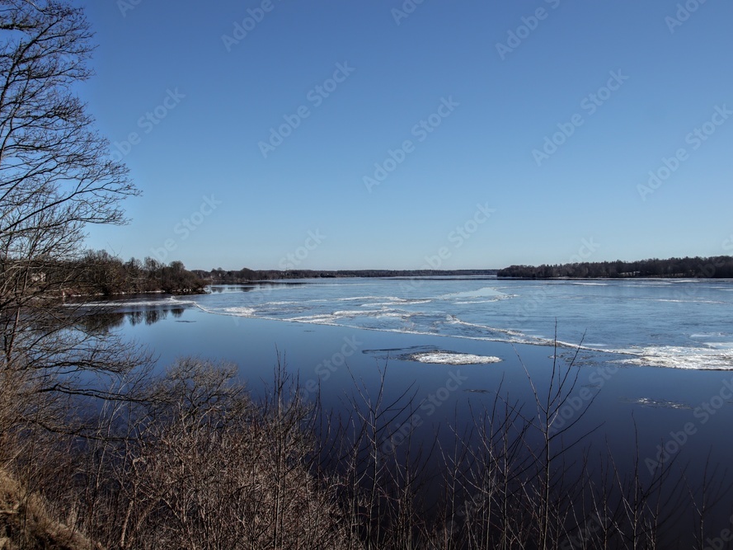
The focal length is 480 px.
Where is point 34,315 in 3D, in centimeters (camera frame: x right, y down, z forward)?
(-621, 76, 884)

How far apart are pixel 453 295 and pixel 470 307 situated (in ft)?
45.8

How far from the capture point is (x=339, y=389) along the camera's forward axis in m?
12.1

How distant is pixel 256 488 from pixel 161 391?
6.91 metres

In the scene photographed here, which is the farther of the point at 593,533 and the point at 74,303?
the point at 74,303

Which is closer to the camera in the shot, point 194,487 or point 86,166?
point 194,487

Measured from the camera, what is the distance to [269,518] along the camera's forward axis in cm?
487

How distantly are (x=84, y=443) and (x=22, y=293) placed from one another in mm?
3302

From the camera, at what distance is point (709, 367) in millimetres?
14210

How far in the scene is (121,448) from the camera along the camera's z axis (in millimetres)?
8571

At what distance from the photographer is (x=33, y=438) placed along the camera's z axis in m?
7.40

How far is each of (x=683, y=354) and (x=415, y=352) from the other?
857cm

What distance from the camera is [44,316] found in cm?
879

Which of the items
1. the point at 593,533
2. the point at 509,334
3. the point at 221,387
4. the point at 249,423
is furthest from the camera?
the point at 509,334

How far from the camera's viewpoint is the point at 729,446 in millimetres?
8811

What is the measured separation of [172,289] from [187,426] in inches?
2423

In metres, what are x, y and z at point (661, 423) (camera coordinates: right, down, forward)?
(5.93, 2.99, 9.87)

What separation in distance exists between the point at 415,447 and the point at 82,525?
5223 millimetres

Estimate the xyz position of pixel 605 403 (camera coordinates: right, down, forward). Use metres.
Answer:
(5.39, 2.90, 11.02)

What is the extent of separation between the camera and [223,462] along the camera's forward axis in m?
5.40

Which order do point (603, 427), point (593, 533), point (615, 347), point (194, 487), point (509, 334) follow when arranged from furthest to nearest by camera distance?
1. point (509, 334)
2. point (615, 347)
3. point (603, 427)
4. point (593, 533)
5. point (194, 487)

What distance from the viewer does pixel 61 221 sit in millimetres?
8135

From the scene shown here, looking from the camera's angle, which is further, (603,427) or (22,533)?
(603,427)
